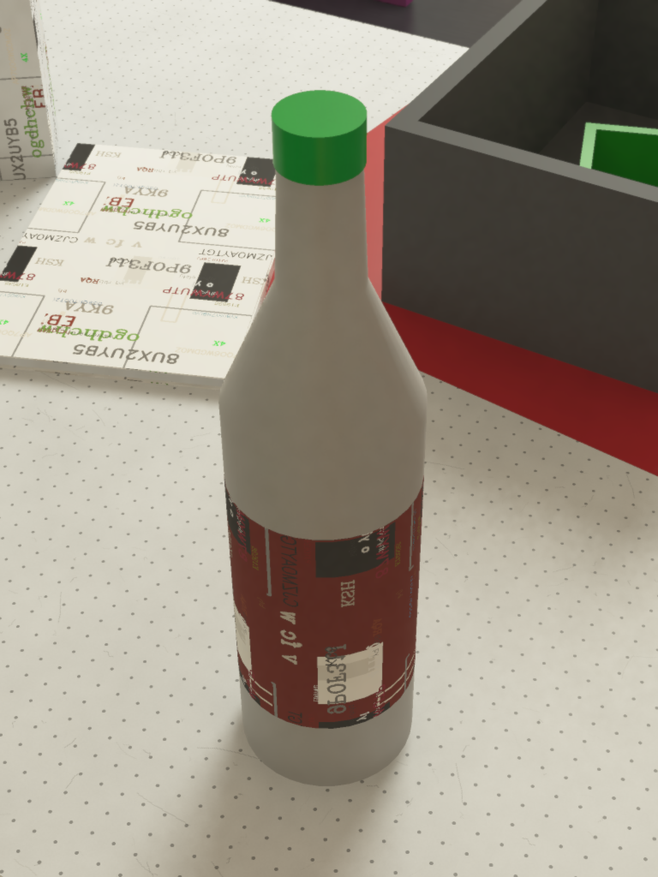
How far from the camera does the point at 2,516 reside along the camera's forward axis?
75.3cm

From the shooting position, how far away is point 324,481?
1.670ft

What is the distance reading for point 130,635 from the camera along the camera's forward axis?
2.270 feet

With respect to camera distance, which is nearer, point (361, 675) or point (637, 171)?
point (361, 675)

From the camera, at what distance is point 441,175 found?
0.811 m

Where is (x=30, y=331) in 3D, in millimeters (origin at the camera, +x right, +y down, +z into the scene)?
(-175, -63, 856)

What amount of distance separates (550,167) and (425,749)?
0.320 m

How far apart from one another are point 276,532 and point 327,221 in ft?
0.406

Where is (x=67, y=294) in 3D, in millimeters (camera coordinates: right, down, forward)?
(-158, -87, 883)

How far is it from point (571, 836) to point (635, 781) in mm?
41

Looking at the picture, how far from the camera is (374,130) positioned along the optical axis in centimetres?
104.5

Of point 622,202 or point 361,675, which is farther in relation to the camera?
point 622,202

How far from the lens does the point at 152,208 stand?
0.954 m

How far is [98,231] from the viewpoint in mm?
934

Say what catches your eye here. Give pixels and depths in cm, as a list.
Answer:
- bottle (324, 474): 50.7 cm

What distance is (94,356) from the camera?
837mm

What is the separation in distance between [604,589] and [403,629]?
164 mm
